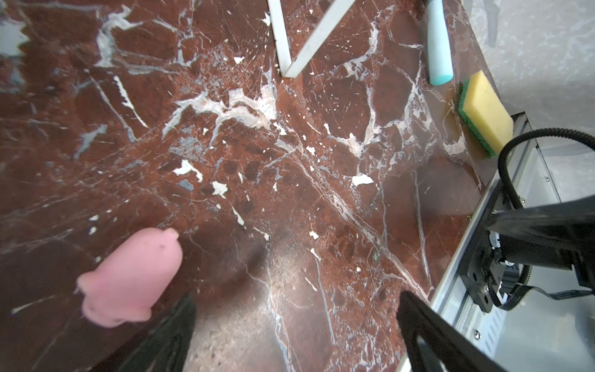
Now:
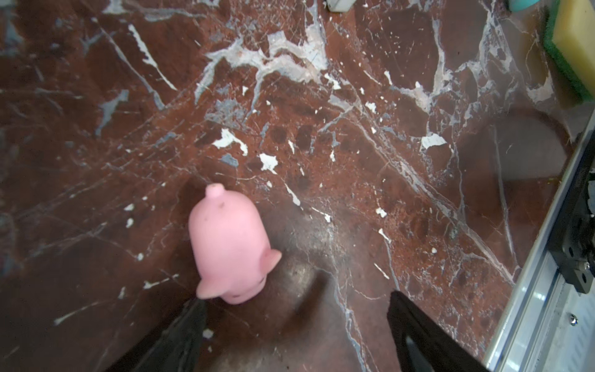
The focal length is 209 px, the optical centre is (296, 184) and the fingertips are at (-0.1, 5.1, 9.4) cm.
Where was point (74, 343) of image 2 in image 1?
[26, 330]
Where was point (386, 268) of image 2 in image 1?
[315, 282]
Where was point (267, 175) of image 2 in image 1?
[218, 198]
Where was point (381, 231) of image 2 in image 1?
[312, 250]
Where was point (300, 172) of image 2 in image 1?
[246, 198]
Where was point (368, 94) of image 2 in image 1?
[309, 140]
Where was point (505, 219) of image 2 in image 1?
[422, 247]
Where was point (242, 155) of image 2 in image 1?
[197, 181]
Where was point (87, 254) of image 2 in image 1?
[51, 254]
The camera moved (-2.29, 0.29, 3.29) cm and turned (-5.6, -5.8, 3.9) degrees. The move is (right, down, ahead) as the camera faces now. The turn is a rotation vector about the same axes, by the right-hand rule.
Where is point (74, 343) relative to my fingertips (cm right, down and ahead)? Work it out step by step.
In image 1: (26, 330)
Lens distortion: small
With the camera's turn undone = (26, 330) rotated by (5.6, 5.8, -3.9) degrees = (97, 302)
Shift in y = 302 - 343 = -41 px
Pixels from centre = 302 - 184 = 118 px
Depth = (focal length * move down - pixels from centre * move ahead) / shift = (209 * 0.29 - 118 * 3.29) / (-41) = (60.61 - 388.22) / (-41) = -327.61 / (-41) = 8.0 cm
Right of the camera ≈ -8.5 cm
Down from the camera ≈ 5.7 cm
Offset = (right, down, depth) - fingertips = (-8.5, 5.7, 8.0) - (-0.1, 5.1, 9.4) = (-8.4, 0.6, -1.4) cm
Would closing now pinch that exact spot? no
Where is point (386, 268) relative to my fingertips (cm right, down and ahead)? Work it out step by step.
In image 1: (315, 282)
Lens distortion: small
With the camera's turn undone = (315, 282) rotated by (5.6, 5.8, -3.9) degrees = (341, 257)
Shift in x = 341 - 386 = -45 px
Pixels from centre = 341 - 296 = 45 px
Depth = (focal length * move right - pixels from centre * move ahead) / shift = (209 * (-2.29) - 45 * 3.29) / (-45) = (-478.61 - 148.05) / (-45) = -626.66 / (-45) = 13.9 cm
Right of the camera ≈ 6.0 cm
Down from the camera ≈ 5.2 cm
Offset = (right, down, depth) - fingertips = (6.0, 5.2, 13.9) - (-0.1, 5.1, 9.4) = (6.1, 0.1, 4.5) cm
Would closing now pinch that exact spot? no
